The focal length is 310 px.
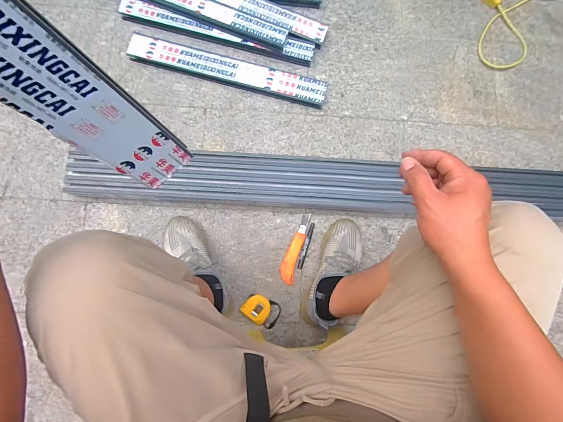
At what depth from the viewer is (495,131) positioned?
3.107 ft

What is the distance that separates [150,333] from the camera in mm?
321

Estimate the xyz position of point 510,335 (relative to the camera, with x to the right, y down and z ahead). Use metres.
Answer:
(0.228, 0.124, 0.309)

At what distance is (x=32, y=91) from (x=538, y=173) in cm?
126.7

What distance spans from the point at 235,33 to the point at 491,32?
83.3 cm

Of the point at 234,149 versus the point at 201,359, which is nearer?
the point at 201,359

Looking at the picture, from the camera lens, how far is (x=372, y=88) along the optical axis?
0.958 metres

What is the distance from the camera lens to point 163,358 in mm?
331

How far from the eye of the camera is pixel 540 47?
40.43 inches

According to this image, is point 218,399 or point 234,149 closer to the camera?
point 218,399

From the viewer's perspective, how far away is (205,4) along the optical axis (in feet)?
3.003

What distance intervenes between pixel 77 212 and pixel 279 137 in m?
0.596

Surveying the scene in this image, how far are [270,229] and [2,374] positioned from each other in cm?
63.0

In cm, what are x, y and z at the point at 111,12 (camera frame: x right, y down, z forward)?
(-52.4, -61.4, 95.6)

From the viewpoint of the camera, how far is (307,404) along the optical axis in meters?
0.396

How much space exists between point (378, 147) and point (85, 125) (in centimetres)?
77.3

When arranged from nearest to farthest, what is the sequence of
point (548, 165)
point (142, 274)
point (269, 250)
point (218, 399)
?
point (142, 274) → point (218, 399) → point (269, 250) → point (548, 165)

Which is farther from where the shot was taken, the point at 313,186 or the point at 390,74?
the point at 390,74

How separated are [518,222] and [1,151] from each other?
117.2 centimetres

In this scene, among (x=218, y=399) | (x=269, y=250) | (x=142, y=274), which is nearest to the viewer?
(x=142, y=274)

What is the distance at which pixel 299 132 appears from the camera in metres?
0.917

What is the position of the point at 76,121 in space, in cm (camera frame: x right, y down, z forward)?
(-21.8, -9.6, 32.9)

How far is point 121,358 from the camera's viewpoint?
306 mm
